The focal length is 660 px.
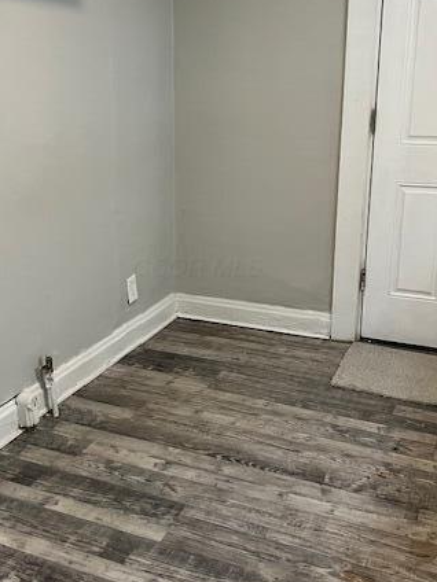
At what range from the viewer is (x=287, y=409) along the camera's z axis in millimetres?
2596

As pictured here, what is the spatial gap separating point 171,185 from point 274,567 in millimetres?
2111

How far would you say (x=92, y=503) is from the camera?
6.59 ft

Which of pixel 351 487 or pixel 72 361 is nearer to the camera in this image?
pixel 351 487

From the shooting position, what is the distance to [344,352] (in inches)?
123

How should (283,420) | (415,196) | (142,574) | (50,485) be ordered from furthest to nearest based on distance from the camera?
(415,196) → (283,420) → (50,485) → (142,574)

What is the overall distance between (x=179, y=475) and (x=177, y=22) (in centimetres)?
220

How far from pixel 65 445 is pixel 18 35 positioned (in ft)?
4.68

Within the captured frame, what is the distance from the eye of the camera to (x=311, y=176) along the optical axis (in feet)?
10.3

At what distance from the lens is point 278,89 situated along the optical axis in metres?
3.10

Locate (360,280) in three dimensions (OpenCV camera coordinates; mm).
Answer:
(682, -51, 3176)

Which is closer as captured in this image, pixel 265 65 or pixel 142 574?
pixel 142 574

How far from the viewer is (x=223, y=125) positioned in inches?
128

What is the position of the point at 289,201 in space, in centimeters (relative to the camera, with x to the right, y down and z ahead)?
(35, -44, 322)

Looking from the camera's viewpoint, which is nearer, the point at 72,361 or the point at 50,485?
the point at 50,485

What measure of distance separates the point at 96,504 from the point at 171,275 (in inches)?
66.1

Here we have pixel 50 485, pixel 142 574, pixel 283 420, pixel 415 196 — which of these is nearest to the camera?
pixel 142 574

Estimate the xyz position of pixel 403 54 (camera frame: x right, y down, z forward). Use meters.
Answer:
(0.81, -1.04, 2.86)

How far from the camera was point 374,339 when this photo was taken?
10.6 feet

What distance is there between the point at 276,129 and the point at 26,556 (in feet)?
7.16

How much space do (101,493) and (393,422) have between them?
44.4 inches

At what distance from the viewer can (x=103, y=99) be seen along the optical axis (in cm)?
271

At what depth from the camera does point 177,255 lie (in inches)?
139
